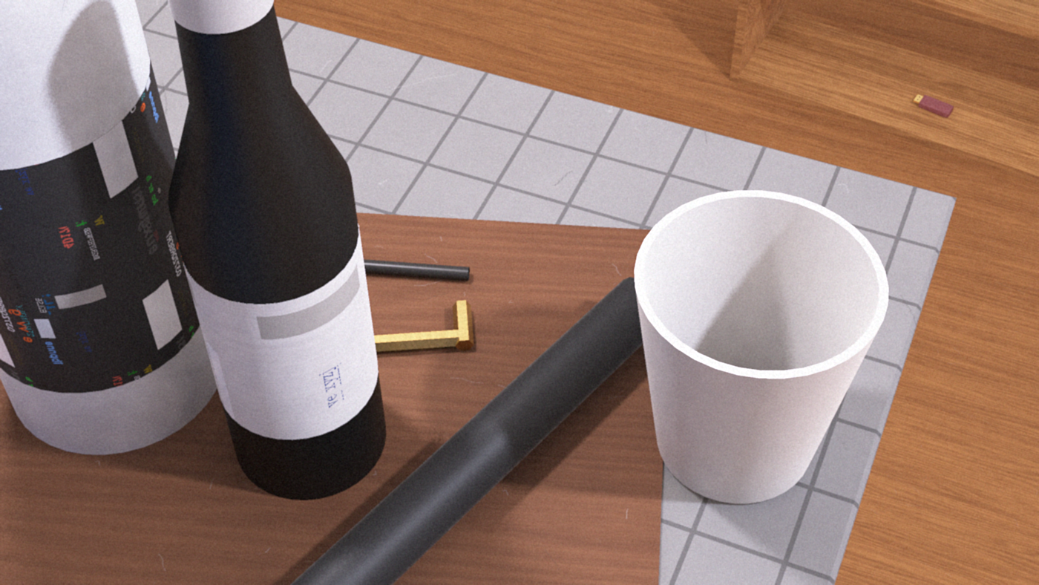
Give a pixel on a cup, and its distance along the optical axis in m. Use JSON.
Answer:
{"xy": [756, 315], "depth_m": 0.572}

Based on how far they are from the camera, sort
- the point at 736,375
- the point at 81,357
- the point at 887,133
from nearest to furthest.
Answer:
the point at 736,375
the point at 81,357
the point at 887,133

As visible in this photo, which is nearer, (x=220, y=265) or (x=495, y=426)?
(x=220, y=265)

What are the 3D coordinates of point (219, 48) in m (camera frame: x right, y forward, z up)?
(-0.085, 0.416, 0.069)

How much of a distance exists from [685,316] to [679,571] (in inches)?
3.80

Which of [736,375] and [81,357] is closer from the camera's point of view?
[736,375]

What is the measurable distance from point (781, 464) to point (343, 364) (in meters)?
0.164

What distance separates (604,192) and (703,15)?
1514 millimetres

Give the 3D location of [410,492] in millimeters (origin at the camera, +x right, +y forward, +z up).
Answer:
(-40, 534, -73)

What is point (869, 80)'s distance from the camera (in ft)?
6.592

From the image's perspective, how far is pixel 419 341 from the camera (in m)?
0.606

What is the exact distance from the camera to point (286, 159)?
44.9cm

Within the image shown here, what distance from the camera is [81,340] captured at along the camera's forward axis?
52.6 cm

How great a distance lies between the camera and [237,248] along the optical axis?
45.8cm

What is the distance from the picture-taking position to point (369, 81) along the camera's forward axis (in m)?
0.727

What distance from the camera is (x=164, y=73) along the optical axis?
733 mm

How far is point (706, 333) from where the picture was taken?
22.70 inches

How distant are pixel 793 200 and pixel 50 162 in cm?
25.8
